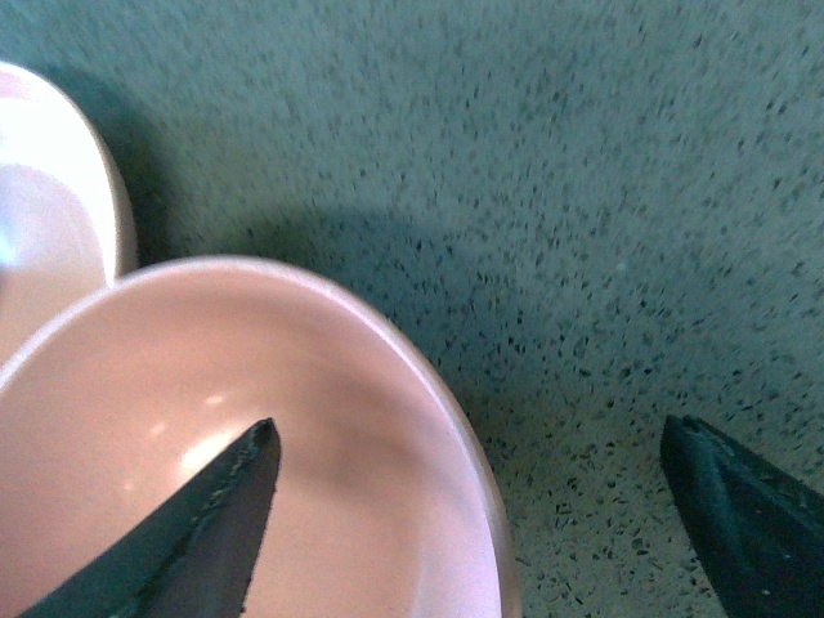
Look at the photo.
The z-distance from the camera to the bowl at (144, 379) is fourteen centimetres.
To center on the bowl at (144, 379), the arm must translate left.
